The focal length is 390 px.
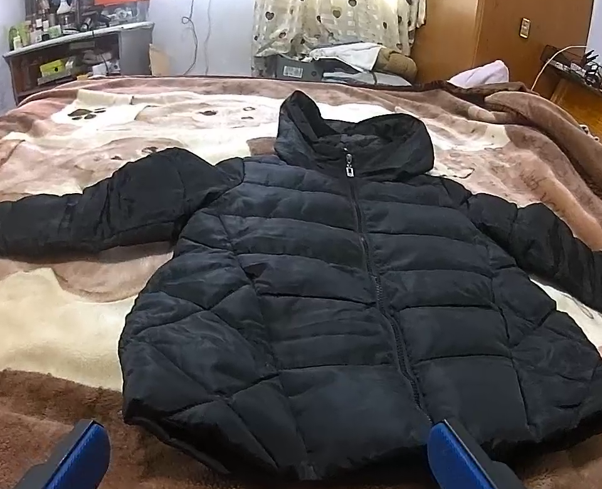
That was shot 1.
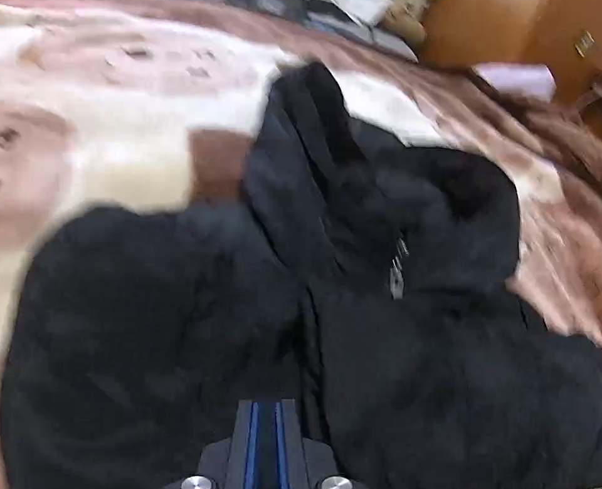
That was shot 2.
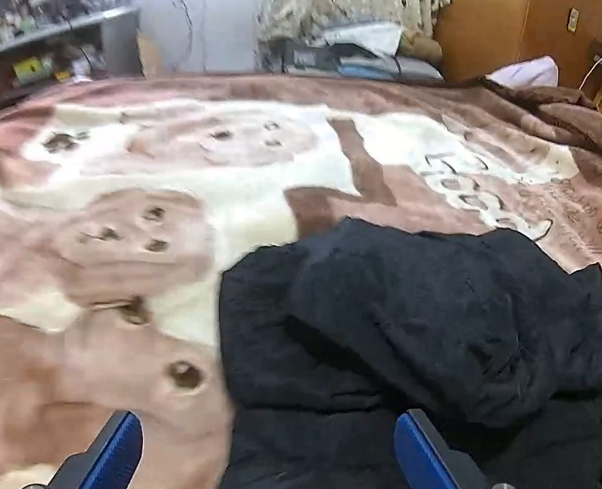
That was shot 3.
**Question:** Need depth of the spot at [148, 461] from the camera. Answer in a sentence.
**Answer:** In camera coordinates, the spot at [148, 461] has a depth of 28.8 centimeters.

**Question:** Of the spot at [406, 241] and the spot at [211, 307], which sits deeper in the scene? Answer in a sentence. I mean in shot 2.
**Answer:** Between the spot at [406, 241] and the spot at [211, 307], the greater distance from the camera belongs to the spot at [406, 241].

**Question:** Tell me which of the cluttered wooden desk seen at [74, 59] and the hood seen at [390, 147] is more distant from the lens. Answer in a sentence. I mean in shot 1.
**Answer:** Out of the cluttered wooden desk seen at [74, 59] and the hood seen at [390, 147], the one further from the camera is the cluttered wooden desk.

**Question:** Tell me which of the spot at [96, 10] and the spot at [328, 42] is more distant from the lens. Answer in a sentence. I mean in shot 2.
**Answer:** Of the spot at [96, 10] and the spot at [328, 42], the more distant from the viewpoint is the spot at [328, 42].

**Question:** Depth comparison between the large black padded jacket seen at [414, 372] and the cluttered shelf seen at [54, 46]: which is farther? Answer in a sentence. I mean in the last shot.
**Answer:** Depth comparison of the large black padded jacket seen at [414, 372] and the cluttered shelf seen at [54, 46]: the farther is the cluttered shelf.

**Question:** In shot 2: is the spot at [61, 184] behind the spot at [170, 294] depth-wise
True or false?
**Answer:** true

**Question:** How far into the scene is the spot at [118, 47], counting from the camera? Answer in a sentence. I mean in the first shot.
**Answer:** The z-distance from the camera to the spot at [118, 47] is 155.9 centimeters.

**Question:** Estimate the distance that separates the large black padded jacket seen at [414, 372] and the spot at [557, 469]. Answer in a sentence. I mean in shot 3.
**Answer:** The Euclidean distance from the large black padded jacket seen at [414, 372] to the spot at [557, 469] measures 19.5 centimeters.

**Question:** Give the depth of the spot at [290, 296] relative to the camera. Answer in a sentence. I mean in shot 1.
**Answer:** The spot at [290, 296] has a depth from the camera of 38.5 centimeters.

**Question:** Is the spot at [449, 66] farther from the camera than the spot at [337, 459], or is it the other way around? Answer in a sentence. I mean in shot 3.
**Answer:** Comparing the spot at [337, 459] and the spot at [449, 66], the more distant object is the spot at [449, 66].

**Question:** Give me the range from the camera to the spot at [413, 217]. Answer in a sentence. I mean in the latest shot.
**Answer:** From the lens, the spot at [413, 217] is about 58.7 centimeters away.

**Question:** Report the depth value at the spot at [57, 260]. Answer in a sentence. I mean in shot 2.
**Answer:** Looking through the camera, the spot at [57, 260] is about 17.2 centimeters away.

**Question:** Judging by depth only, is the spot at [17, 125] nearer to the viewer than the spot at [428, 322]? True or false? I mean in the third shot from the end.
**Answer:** false

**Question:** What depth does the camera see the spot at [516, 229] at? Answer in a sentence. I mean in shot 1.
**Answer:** The camera depth at the spot at [516, 229] is 53.9 centimeters.

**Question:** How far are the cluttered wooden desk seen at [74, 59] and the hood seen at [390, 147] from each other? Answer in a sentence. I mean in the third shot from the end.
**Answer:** Measured point to point, the cluttered wooden desk seen at [74, 59] and the hood seen at [390, 147] are 186.7 centimeters apart.

